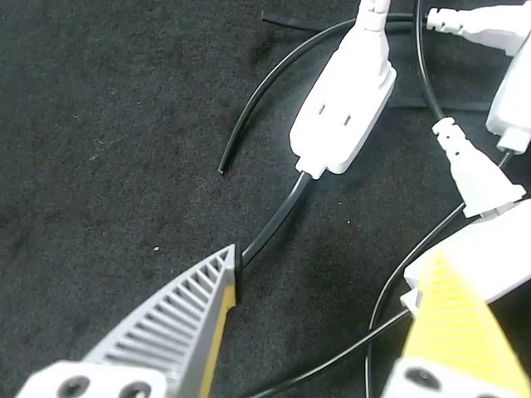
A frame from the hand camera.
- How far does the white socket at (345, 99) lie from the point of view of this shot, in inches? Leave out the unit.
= 6.3
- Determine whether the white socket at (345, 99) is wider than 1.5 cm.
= yes
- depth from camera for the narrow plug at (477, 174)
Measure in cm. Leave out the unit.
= 14.2
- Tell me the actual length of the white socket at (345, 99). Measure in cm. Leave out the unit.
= 6.2
